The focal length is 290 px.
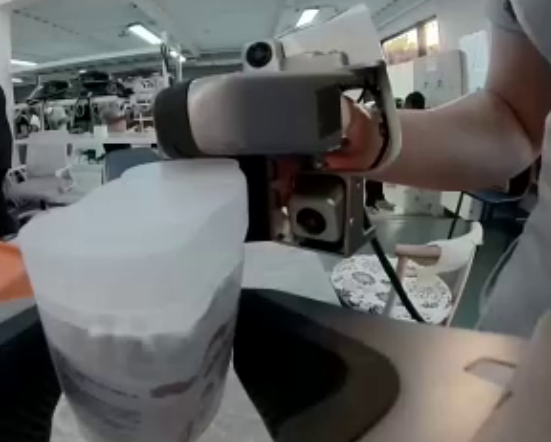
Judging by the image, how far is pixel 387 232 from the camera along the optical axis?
128.69 inches

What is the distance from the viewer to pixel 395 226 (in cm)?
343.1

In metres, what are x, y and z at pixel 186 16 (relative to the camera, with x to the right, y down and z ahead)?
(-1.159, -3.195, 3.677)

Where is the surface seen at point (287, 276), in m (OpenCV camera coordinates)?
(0.023, 0.096, 0.537)

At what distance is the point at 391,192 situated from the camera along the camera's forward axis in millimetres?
4459

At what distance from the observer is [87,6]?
2612mm

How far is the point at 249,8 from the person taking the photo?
12.304 ft

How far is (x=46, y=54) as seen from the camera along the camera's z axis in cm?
354.3

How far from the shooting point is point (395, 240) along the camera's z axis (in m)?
3.093

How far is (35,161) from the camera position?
1.900 m

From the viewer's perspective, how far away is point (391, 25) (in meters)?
4.785

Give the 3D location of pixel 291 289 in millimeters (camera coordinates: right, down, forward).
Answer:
(28, 111, 502)
